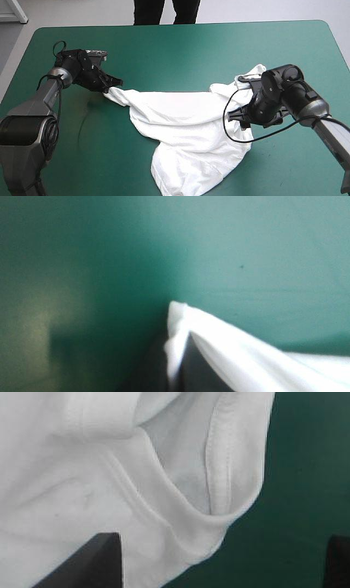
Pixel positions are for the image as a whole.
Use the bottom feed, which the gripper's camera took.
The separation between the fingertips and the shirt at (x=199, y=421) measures 8.9 centimeters.
